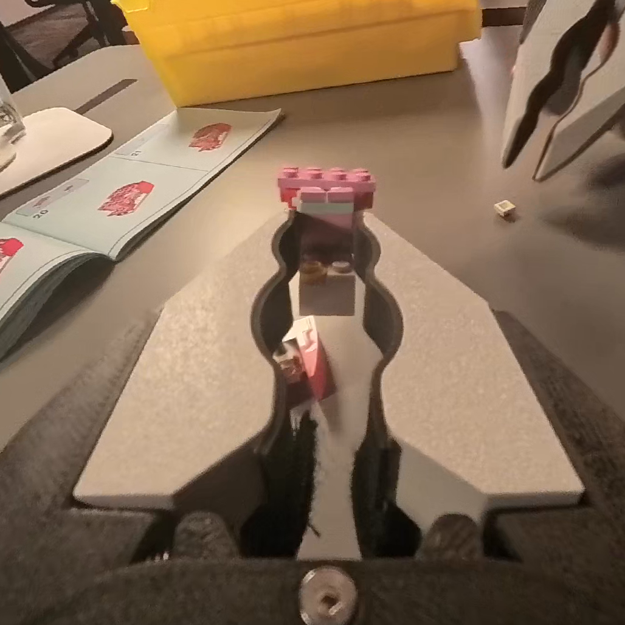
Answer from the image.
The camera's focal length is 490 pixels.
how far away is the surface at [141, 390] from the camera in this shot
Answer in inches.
About 3.2in
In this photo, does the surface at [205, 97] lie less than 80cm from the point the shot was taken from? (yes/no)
Yes
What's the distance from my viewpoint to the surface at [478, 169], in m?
About 0.295m
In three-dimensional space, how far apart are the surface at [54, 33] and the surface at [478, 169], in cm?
About 428.9cm
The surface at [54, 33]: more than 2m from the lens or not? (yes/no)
Yes
